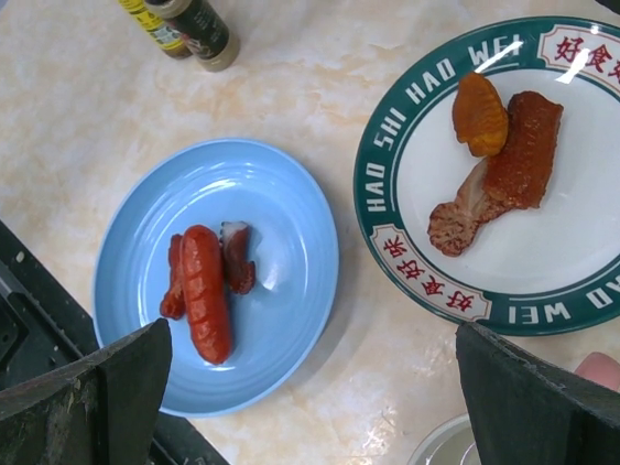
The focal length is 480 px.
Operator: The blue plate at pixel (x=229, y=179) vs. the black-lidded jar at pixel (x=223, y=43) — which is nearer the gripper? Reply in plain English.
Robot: I'd say the blue plate.
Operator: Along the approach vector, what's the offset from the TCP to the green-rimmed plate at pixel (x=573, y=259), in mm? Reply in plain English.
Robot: About 98 mm.
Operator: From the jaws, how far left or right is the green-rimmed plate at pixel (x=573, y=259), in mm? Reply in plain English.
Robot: 146 mm to the right, more or less.
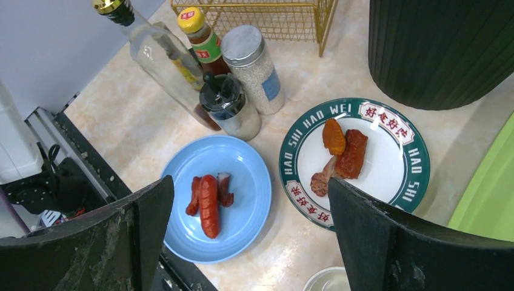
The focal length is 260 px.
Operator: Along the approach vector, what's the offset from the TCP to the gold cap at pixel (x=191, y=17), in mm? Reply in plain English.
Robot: About 243 mm.
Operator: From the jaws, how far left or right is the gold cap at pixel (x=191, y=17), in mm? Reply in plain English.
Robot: 74 mm to the left, more or less.
